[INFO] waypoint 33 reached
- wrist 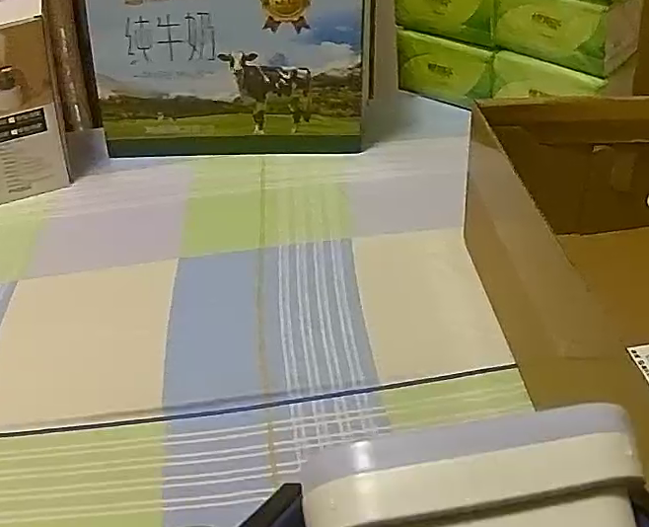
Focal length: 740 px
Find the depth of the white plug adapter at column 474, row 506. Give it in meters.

Relative to the camera, the white plug adapter at column 474, row 506 sits at a depth of 0.110m.

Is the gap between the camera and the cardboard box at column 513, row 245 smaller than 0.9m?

yep

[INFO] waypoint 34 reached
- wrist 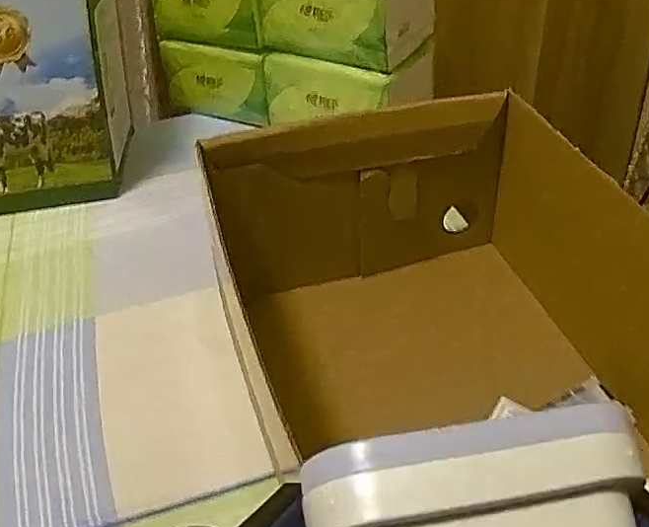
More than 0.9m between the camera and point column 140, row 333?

nope

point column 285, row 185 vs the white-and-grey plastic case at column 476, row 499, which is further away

Given point column 285, row 185 and the white-and-grey plastic case at column 476, row 499, the farther one from the lens is point column 285, row 185.

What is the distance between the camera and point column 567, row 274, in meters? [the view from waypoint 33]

The camera sees point column 567, row 274 at a depth of 0.364m.

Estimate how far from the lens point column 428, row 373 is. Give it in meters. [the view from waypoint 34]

Point column 428, row 373 has a depth from the camera of 0.450m.

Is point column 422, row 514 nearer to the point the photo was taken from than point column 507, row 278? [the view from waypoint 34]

yep

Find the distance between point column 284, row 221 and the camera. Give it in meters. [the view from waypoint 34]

Relative to the camera, point column 284, row 221 sits at a depth of 0.476m.

